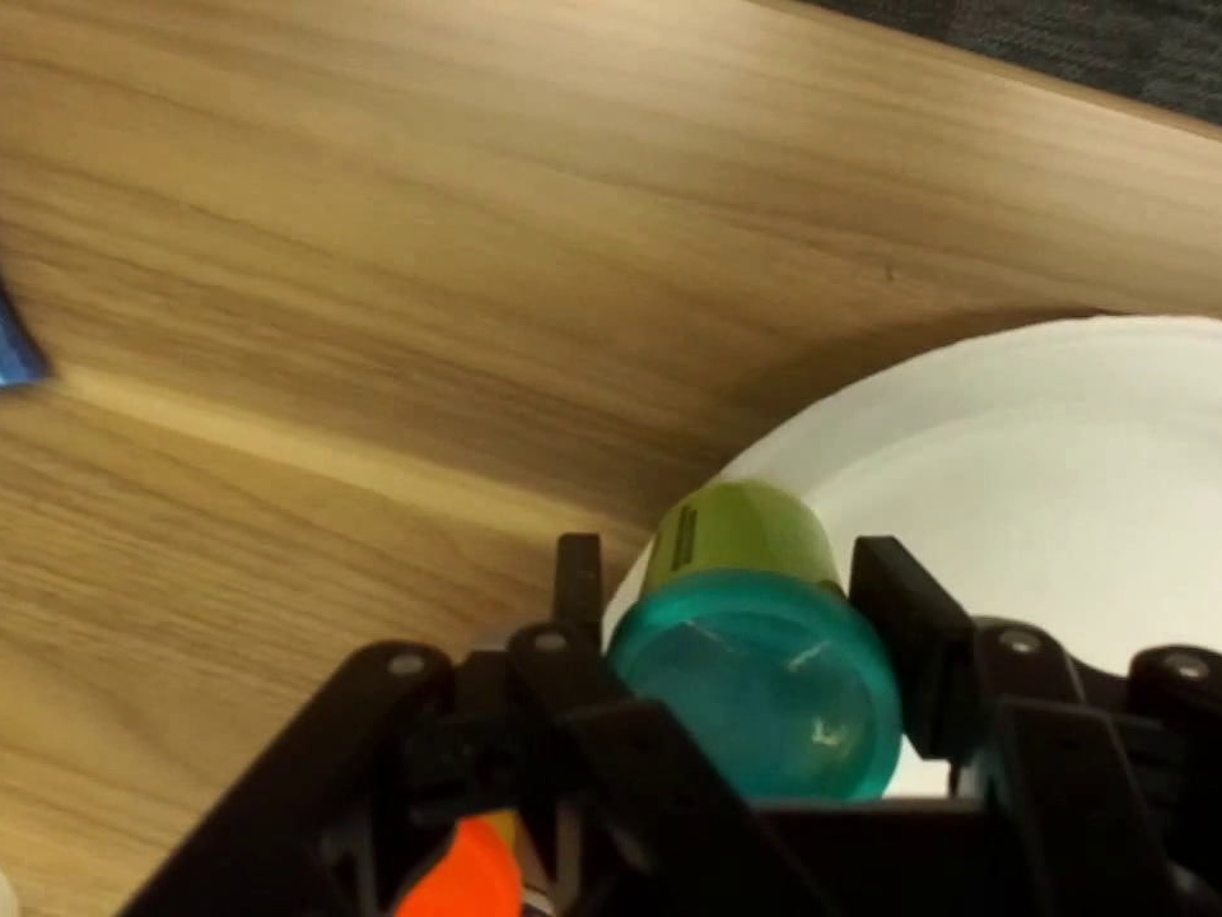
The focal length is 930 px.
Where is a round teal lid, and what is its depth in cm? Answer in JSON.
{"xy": [745, 645], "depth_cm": 15.0}
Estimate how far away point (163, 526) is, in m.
0.24
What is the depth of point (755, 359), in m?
0.21
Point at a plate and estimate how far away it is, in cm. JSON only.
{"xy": [1108, 462], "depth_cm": 20.4}
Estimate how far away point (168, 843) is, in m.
0.28
